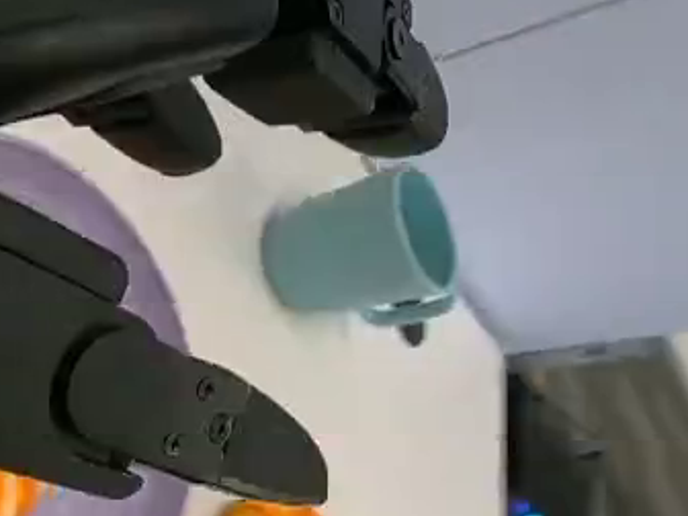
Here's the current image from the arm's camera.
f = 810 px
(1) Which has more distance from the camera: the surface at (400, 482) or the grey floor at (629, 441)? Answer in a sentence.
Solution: Between the grey floor at (629, 441) and the surface at (400, 482), the object deeper in the scene is the grey floor at (629, 441).
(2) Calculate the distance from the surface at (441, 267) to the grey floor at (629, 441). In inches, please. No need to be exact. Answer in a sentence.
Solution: The distance from the surface at (441, 267) to the grey floor at (629, 441) is 149 inches.
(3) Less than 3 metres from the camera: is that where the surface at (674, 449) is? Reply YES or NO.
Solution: NO
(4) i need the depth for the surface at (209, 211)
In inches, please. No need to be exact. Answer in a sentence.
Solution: The distance from the camera to the surface at (209, 211) is 18 inches.
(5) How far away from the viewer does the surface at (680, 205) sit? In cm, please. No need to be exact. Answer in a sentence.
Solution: The camera is separated from the surface at (680, 205) by 62 centimetres.
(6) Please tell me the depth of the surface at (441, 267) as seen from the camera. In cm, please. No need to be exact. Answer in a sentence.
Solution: The camera is separated from the surface at (441, 267) by 50 centimetres.
